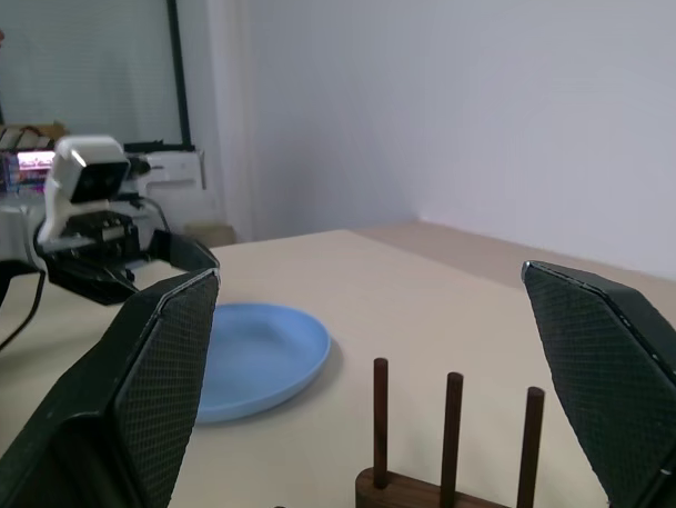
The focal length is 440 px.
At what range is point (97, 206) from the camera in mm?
341

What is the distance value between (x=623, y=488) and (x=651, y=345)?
0.025 m

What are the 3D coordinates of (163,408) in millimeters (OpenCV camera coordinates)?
(-28, 25, 70)

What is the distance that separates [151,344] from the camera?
2.63 inches

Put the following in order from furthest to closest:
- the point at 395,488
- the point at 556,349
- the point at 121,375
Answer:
the point at 395,488 > the point at 556,349 > the point at 121,375

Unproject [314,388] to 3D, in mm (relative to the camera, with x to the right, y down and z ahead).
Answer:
(-19, 111, 363)

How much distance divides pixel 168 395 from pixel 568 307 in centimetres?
7.4

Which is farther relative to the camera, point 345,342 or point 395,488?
point 345,342

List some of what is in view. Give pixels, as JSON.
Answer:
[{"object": "blue plate", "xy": [255, 357]}]

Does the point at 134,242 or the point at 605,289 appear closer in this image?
the point at 605,289

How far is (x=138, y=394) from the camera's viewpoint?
2.47 inches

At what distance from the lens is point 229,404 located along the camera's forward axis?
305mm

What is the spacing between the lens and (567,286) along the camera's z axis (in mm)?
84

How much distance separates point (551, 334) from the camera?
0.303 ft

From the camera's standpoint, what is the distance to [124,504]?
0.204 feet

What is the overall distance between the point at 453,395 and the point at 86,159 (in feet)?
0.945

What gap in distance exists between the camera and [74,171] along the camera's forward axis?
0.307m
